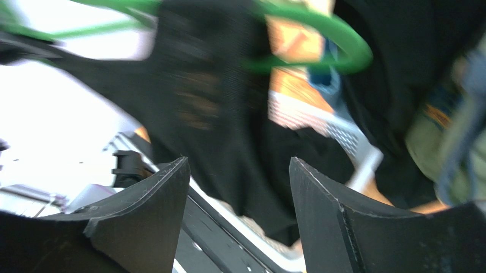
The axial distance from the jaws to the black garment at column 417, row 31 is 11.8 centimeters.
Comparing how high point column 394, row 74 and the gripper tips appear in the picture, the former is higher.
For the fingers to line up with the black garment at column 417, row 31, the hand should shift 15.2 centimeters to the right.
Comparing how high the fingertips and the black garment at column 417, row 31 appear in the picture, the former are lower.
